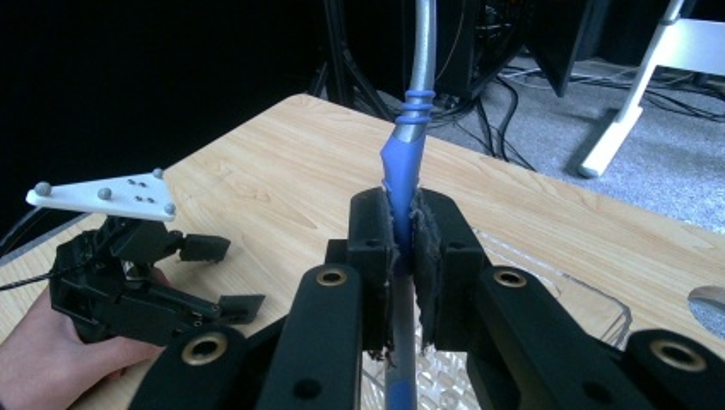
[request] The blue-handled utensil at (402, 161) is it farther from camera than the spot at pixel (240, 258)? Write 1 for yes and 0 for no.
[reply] 0
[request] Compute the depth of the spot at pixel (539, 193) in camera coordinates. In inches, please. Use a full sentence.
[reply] Relative to the camera, the spot at pixel (539, 193) sits at a depth of 14.8 in.
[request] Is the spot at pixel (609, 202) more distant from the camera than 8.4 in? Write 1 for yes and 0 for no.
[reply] 1
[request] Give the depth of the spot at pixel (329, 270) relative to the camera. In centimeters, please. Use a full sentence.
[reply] Measured from the camera, the spot at pixel (329, 270) is 7.4 cm away.
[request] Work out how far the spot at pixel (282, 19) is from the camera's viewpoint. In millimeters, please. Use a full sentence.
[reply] From the viewpoint of this photo, the spot at pixel (282, 19) is 1296 mm away.
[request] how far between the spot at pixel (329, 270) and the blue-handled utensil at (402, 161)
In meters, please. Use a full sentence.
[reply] The distance separating the spot at pixel (329, 270) and the blue-handled utensil at (402, 161) is roughly 0.039 m.
